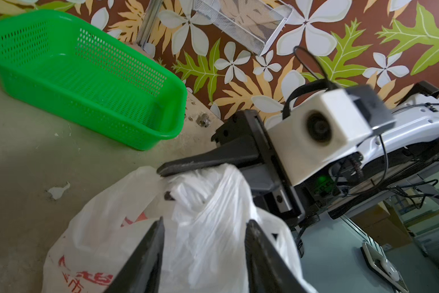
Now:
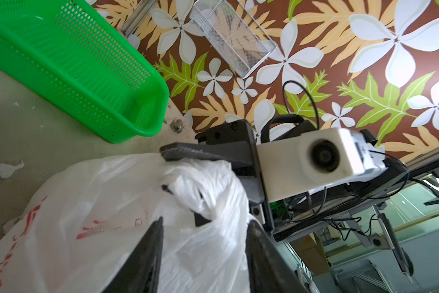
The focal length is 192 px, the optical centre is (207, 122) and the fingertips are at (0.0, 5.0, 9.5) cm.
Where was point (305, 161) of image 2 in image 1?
[302, 138]
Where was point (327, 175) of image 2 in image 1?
[325, 148]
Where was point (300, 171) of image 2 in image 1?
[302, 149]
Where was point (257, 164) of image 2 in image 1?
[268, 150]
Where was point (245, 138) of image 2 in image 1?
[246, 130]
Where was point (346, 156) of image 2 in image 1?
[336, 123]
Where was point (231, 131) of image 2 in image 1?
[234, 126]
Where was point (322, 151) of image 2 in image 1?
[316, 122]
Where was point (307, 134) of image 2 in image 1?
[298, 109]
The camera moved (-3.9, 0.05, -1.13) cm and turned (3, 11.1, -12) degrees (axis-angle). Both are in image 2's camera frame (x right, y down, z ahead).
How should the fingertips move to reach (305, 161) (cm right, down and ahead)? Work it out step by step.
Same point in image 1: (302, 138)
Lens distortion: small
Without the rotation = (302, 138) rotated by (-3, -11.1, 12) degrees = (254, 161)
Shift in x = 254 - 305 = -51 px
Pixels from centre = 254 - 207 = 47 px
Depth = (focal length * move right - pixels from centre * move ahead) / shift = (192 * (-3.9) - 47 * (-1.13)) / (-51) = (-748.8 - (-53.11)) / (-51) = -695.69 / (-51) = 13.6 cm
Right of the camera ≈ 6.9 cm
Down from the camera ≈ 2.6 cm
From the fingertips = (right, down, depth) - fingertips = (6.9, 2.6, 13.6) - (0.0, 5.0, 9.5) = (6.9, -2.4, 4.1) cm
Would the fingertips close on that exact spot? no
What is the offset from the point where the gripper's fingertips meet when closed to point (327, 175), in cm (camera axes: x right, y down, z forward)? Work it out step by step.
Same point in image 1: (325, 148)
Lens distortion: small
Without the rotation = (325, 148) rotated by (-3, -11.1, 12) degrees = (272, 174)
Shift in x = 272 - 327 = -55 px
Pixels from centre = 272 - 207 = 65 px
Depth = (focal length * move right - pixels from centre * move ahead) / shift = (192 * (-3.9) - 65 * (-1.13)) / (-55) = (-748.8 - (-73.45)) / (-55) = -675.35 / (-55) = 12.3 cm
Right of the camera ≈ 7.7 cm
Down from the camera ≈ 3.2 cm
From the fingertips = (right, down, depth) - fingertips = (7.7, 3.2, 12.3) - (0.0, 5.0, 9.5) = (7.7, -1.8, 2.8) cm
Would the fingertips close on that exact spot? no
